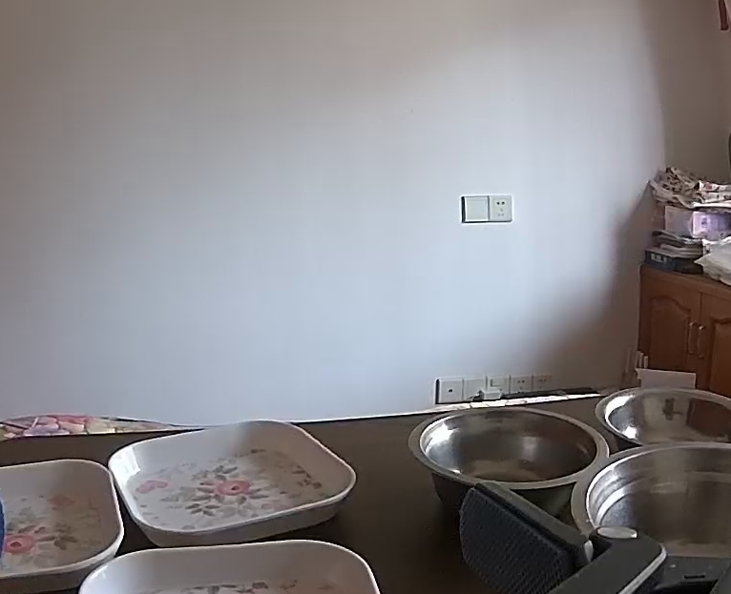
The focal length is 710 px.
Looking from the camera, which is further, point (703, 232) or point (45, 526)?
point (703, 232)

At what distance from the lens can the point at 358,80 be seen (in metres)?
2.161

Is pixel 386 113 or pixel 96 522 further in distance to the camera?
pixel 386 113

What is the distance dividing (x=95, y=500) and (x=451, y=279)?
6.333ft

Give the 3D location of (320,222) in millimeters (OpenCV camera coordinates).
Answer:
(-140, -233, 2217)

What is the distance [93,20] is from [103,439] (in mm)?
1885

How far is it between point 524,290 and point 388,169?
603 millimetres

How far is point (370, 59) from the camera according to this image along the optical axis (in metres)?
2.154

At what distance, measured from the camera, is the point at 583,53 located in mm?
2238

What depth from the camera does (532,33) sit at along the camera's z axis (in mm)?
2206

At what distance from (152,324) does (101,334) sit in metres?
0.173

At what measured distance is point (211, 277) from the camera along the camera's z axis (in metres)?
2.196

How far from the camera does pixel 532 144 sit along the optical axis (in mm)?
2264

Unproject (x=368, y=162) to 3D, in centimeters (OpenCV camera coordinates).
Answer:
(1.7, -42.1, 220.7)

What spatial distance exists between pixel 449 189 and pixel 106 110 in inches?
43.88

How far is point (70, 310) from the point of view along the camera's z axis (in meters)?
2.150

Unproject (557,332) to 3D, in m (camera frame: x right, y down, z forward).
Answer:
(0.665, 0.116, 2.375)

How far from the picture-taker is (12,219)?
2.078m

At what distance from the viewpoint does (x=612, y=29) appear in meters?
2.236

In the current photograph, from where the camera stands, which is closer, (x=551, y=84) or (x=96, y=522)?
(x=96, y=522)

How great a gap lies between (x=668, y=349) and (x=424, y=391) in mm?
844
